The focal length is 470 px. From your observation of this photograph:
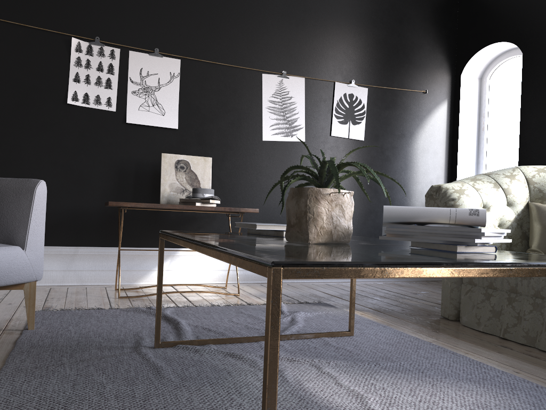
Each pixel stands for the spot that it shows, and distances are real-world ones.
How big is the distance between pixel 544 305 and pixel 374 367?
116cm

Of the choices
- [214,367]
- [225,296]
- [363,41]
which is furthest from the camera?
[363,41]

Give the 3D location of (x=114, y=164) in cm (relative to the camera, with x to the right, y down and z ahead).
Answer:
(-139, -44, 416)

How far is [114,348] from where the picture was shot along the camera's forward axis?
221 cm

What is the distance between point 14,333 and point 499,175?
331cm

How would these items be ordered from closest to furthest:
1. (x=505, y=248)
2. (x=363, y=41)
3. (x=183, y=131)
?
(x=505, y=248) < (x=183, y=131) < (x=363, y=41)

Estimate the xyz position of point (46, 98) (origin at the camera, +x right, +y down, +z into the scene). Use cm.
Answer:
(-189, -97, 395)

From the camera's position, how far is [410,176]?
5.35 m

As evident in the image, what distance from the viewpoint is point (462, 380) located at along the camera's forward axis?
1.97 metres

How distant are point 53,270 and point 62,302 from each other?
82 centimetres

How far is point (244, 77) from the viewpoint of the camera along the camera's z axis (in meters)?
4.60

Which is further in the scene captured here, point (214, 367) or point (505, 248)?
point (505, 248)

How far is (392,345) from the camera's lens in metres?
2.49

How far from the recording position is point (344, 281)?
500 cm

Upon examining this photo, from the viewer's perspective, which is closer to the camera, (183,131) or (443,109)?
(183,131)

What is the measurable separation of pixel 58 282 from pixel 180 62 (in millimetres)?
2223

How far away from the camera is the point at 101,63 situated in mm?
4103

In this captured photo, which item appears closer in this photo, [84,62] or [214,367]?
[214,367]

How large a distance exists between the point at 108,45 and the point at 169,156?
113 centimetres

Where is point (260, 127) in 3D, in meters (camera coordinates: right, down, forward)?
(-0.12, -0.86, 4.67)

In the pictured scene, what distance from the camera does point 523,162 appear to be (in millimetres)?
4657

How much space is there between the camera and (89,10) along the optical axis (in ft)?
13.3

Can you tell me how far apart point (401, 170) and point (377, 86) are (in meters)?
0.96
